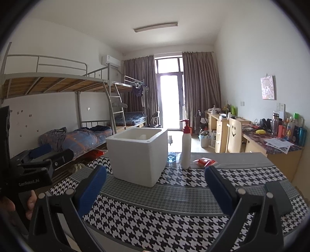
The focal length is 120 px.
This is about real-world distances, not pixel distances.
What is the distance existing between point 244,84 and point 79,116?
3.494m

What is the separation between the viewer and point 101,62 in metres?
2.812

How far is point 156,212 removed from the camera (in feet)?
0.844

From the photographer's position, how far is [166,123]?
4.129 m

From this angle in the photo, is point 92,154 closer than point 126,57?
Yes

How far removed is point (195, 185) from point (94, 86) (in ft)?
7.992

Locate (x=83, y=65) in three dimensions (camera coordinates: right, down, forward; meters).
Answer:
(-1.800, -1.663, 2.233)

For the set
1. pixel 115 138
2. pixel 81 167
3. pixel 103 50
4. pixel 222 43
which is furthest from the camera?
pixel 103 50

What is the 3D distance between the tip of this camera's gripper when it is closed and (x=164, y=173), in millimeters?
333

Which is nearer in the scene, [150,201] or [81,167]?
[150,201]

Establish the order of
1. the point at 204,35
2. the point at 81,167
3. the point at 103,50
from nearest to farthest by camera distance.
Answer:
the point at 81,167
the point at 204,35
the point at 103,50

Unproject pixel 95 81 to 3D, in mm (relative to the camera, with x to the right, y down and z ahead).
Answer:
(-1003, -838, 1674)

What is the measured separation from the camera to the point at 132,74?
3.852m

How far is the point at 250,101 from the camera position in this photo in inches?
57.19

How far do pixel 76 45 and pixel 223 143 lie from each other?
12.490 feet

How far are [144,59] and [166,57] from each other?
76.3 cm

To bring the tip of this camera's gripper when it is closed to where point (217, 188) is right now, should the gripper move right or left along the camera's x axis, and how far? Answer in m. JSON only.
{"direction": "right", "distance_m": 0.048}

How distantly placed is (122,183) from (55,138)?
5.776ft

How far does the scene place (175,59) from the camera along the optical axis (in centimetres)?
354.1

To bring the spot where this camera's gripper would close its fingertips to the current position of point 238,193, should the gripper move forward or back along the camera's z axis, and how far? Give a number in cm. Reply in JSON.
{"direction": "back", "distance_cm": 7.0}

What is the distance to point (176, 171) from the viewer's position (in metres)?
0.448

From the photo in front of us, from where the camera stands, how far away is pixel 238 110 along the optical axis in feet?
6.521

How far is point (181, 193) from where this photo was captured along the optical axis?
0.323 metres

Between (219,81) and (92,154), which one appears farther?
(219,81)

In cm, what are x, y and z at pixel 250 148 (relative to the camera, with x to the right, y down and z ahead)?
(78.6, 14.1, 74.2)

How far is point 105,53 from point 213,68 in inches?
137.20

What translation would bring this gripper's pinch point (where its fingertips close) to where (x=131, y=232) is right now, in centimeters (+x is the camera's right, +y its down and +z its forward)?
(-5.6, 19.0, 6.2)
